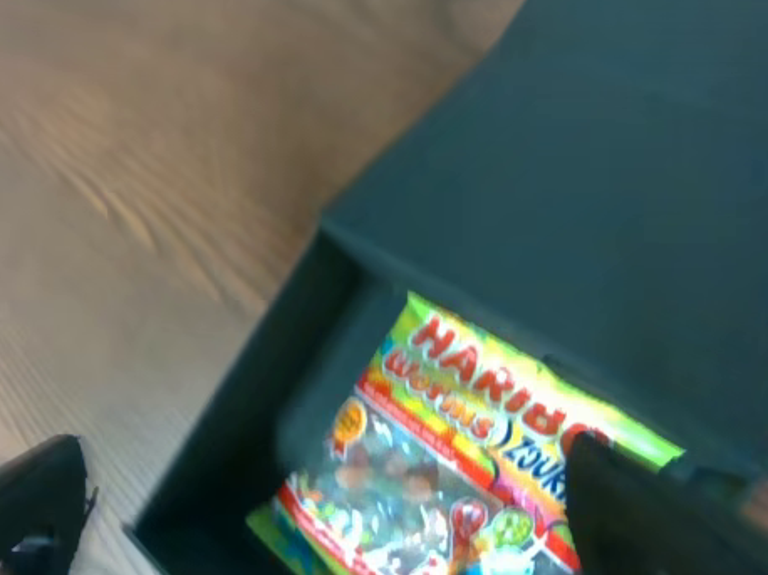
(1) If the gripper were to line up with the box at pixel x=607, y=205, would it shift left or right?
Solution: Right.
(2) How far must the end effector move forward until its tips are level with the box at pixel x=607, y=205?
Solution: 16.9 cm.
